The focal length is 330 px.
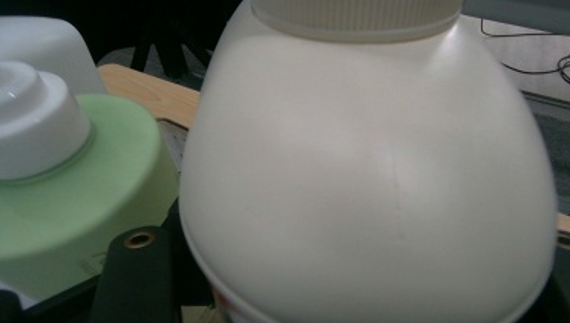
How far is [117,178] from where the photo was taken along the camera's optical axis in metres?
0.12

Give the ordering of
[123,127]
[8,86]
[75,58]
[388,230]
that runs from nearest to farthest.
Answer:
[388,230], [8,86], [123,127], [75,58]

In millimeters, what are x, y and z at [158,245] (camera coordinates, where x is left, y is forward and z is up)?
(29, 79, -20)

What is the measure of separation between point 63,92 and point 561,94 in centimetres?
179.9

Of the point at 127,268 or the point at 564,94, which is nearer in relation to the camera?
the point at 127,268

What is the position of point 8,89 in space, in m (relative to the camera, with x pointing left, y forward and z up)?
(0.082, 0.101, 0.021)

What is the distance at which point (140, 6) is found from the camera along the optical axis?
4.061 ft

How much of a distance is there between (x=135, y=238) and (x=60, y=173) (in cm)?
5.2

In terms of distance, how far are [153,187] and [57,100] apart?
0.136 feet

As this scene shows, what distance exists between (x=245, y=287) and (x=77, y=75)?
0.18 metres

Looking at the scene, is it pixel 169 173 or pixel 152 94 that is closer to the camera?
pixel 169 173

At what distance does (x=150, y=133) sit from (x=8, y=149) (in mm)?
42

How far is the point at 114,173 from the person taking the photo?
118 millimetres

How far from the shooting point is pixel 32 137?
0.10 m

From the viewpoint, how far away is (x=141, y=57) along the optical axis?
4.512 feet

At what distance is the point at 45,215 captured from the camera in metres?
0.11

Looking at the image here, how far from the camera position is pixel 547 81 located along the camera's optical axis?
1419 millimetres

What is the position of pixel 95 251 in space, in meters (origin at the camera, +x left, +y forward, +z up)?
(0.063, 0.114, -0.030)

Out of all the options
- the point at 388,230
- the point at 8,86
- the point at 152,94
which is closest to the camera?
the point at 388,230

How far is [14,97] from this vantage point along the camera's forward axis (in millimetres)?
101

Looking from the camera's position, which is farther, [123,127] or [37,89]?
[123,127]

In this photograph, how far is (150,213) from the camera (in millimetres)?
126

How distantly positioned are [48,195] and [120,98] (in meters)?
0.05
